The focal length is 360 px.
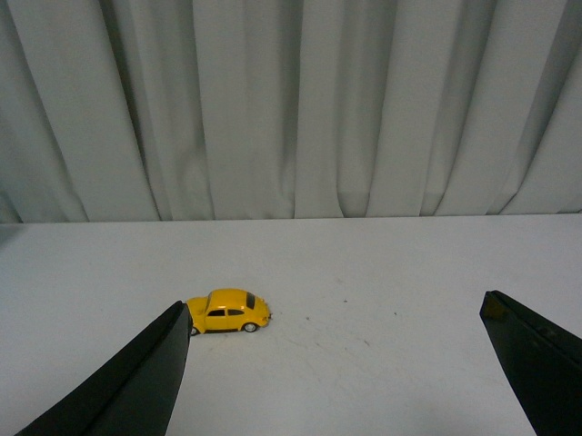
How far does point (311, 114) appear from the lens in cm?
53.1

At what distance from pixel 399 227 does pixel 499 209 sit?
0.609 ft

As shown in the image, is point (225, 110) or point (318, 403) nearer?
point (318, 403)

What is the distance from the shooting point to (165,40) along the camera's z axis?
0.482 metres

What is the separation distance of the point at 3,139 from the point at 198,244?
341 millimetres

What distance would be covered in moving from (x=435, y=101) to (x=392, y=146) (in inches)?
3.41

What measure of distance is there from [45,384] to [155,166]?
1.120 feet

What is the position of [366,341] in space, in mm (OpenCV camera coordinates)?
(84, 134, 409)

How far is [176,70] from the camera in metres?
0.508

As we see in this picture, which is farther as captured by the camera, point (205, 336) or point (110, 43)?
point (110, 43)

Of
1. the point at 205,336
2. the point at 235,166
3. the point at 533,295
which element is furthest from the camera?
the point at 235,166

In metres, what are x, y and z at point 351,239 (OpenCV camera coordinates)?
(0.100, 0.028, 0.605)

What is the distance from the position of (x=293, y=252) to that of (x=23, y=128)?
1.483 ft

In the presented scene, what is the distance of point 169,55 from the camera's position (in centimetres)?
49.4

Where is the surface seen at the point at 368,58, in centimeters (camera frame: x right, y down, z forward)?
(10.8, -23.0, 50.4)

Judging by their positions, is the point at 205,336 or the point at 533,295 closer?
the point at 205,336

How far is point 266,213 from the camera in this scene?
640mm

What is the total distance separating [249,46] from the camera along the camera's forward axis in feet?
1.582

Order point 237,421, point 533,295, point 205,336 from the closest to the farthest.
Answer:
point 237,421
point 205,336
point 533,295

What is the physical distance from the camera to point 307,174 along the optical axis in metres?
0.585

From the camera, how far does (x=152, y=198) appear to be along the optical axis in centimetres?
62.6

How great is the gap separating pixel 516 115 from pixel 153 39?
52.5 cm

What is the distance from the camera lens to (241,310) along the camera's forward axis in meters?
0.389
